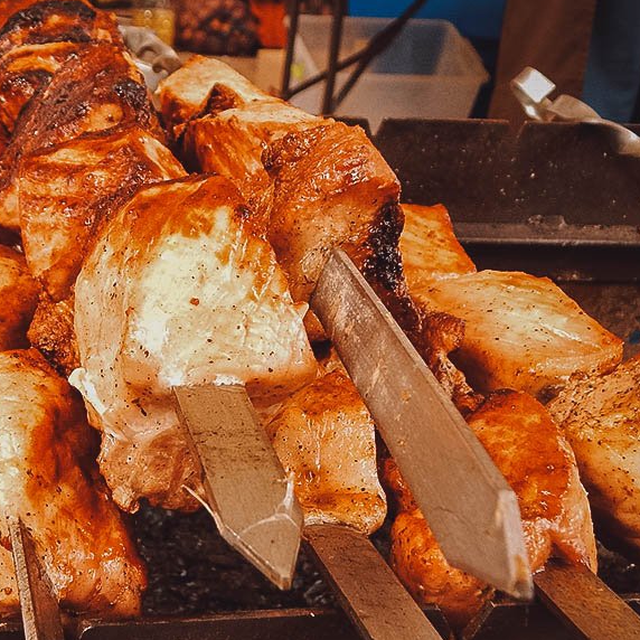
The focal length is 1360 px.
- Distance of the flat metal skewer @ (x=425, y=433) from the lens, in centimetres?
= 33.7
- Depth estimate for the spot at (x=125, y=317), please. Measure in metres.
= 0.412
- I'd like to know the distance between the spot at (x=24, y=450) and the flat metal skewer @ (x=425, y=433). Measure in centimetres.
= 15.7
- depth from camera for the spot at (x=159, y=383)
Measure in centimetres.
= 40.4
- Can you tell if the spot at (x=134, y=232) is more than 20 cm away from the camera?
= yes
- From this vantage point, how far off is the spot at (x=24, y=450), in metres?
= 0.450
